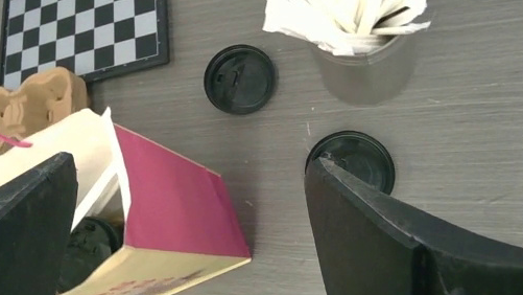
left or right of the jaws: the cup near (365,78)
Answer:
Right.
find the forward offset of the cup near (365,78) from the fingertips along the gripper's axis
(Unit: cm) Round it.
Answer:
About 22 cm.
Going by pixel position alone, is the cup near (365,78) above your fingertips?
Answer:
Yes.
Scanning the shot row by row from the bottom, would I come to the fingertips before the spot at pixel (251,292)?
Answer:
No.
